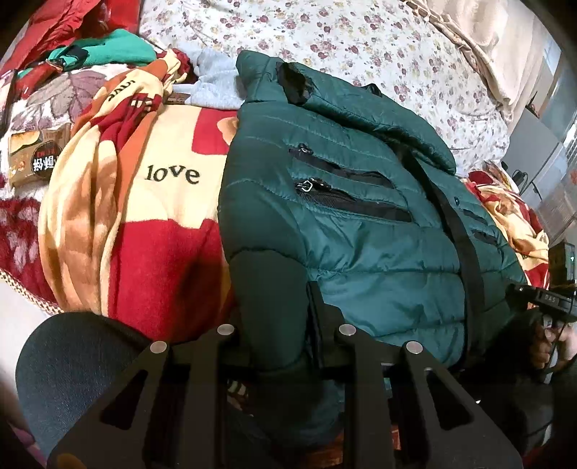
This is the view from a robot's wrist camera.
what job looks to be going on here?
Laying out or folding a padded jacket.
Farther one, the spot at pixel <203, 130> or the spot at pixel <363, 316>?
the spot at pixel <203, 130>
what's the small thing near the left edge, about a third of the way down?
It's a small brown packet or box with printing on it.
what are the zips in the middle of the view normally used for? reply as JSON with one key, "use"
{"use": "opening and closing pockets"}
From this vantage point, how far off is the green padded jacket at pixel <360, 230>?
roughly 14.5 centimetres
Calculate the distance from the spot at pixel <368, 321> to the spot at pixel <203, 130>.
roughly 24.9 centimetres
Kindly provide the distance between the spot at pixel <261, 380> and the green padded jacket at pixel <360, 230>.
roughly 11.1 centimetres
